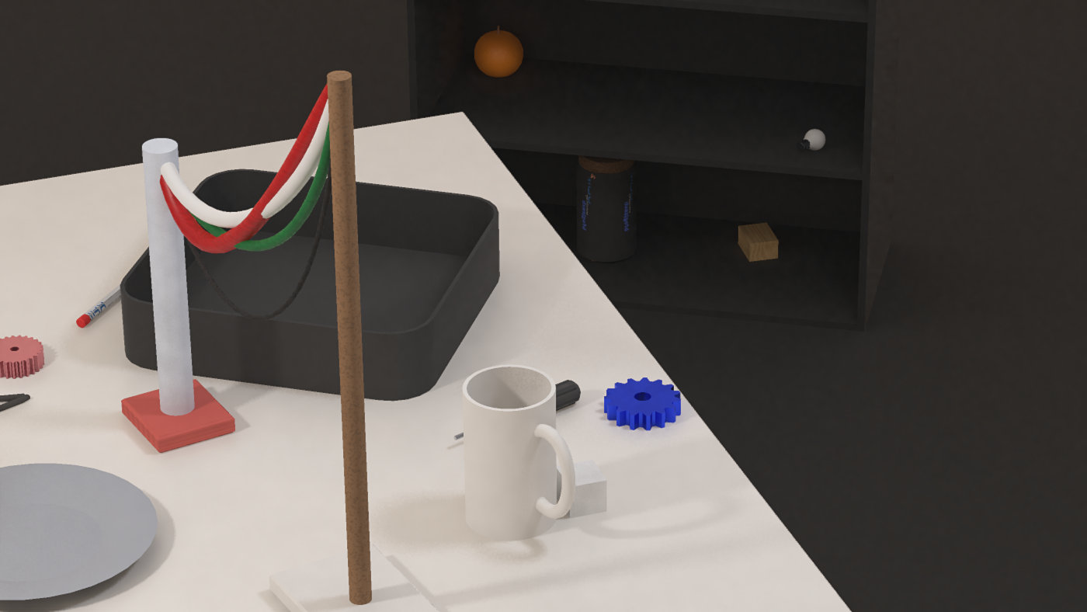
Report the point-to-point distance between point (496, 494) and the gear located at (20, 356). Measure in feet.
1.5 feet

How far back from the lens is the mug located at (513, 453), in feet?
8.6 feet

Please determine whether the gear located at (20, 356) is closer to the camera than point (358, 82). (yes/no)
Yes

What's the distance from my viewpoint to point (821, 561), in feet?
12.6 feet

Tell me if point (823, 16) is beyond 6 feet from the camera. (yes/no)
Yes

